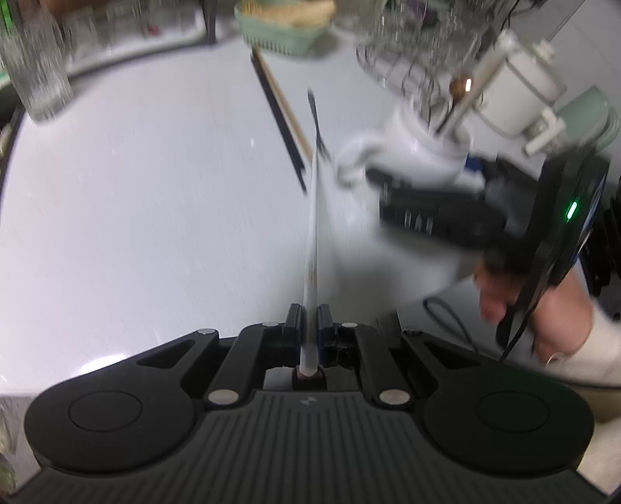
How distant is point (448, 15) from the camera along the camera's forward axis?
35.0cm

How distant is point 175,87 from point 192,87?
0.95 inches

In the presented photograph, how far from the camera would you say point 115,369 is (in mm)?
60

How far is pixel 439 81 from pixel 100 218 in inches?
23.71

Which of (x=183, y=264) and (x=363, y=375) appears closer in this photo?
(x=363, y=375)

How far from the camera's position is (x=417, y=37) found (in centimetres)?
38.8

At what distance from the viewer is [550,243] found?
4.70 inches

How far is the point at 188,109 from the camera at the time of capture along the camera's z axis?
30.1cm

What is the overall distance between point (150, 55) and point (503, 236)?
0.483 meters

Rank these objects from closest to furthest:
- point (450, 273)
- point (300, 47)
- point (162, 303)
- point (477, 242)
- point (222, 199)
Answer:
1. point (477, 242)
2. point (162, 303)
3. point (222, 199)
4. point (450, 273)
5. point (300, 47)

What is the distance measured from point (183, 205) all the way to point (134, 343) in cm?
13.6

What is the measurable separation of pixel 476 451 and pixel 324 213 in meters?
0.266

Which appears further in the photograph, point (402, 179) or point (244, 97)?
point (244, 97)

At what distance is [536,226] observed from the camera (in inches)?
5.10

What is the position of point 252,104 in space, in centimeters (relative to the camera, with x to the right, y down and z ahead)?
(-7.1, -17.2, 32.6)

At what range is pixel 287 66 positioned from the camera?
37.1 centimetres

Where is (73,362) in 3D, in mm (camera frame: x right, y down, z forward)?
(-209, 104, 177)

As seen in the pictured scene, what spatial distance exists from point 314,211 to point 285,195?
33 millimetres

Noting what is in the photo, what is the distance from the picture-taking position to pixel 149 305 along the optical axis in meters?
0.218

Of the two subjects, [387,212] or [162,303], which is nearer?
[387,212]

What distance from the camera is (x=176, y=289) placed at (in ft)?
0.754

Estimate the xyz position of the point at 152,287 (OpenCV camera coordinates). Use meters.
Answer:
(-0.136, 0.037, 0.225)

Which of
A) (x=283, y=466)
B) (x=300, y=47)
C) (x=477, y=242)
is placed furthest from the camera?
(x=300, y=47)
